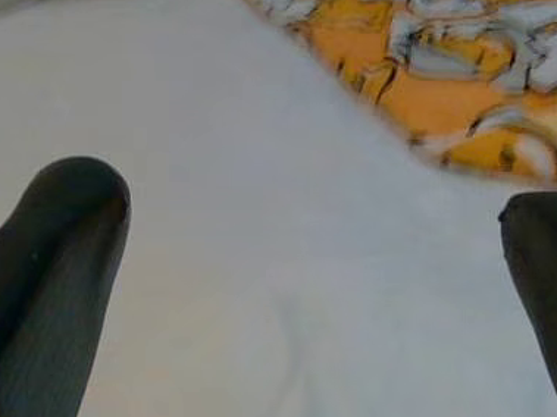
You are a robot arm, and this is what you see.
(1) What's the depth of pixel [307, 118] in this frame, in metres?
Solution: approx. 0.560 metres
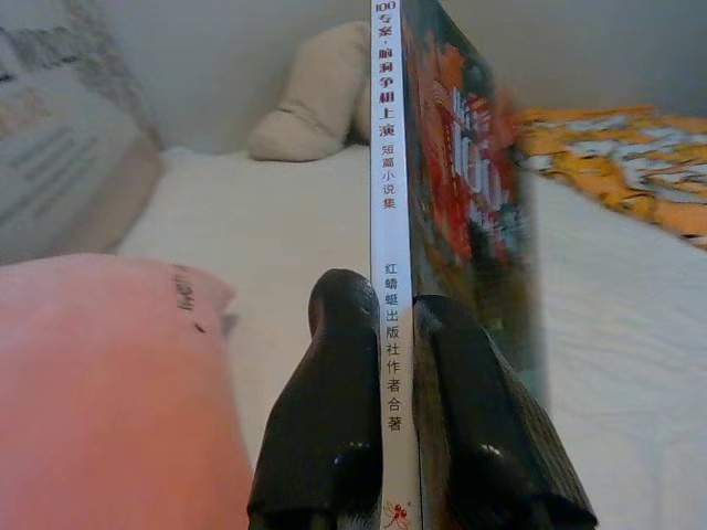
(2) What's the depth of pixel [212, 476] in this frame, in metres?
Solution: approx. 0.226 metres
